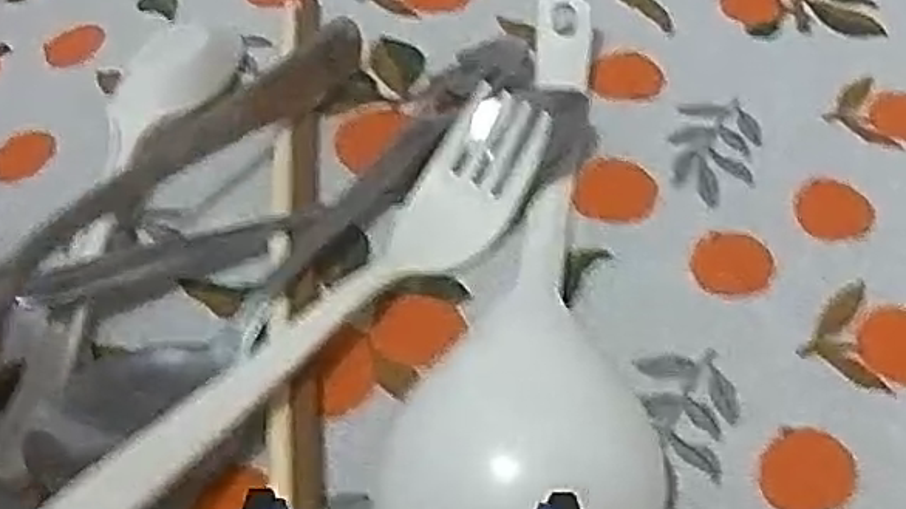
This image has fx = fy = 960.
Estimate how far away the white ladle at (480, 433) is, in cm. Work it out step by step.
Real size ≈ 4.9 cm
Edge pixels: (380, 468), (627, 383)
Size in pixels = sqrt((627 - 380)^2 + (468 - 383)^2) = 261 px
Distance from the camera = focal length * real size / size in pixels = 960 * 4.9 / 261 = 18.0 cm
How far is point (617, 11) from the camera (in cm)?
26.7
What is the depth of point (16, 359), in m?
0.214
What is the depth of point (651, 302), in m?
0.205
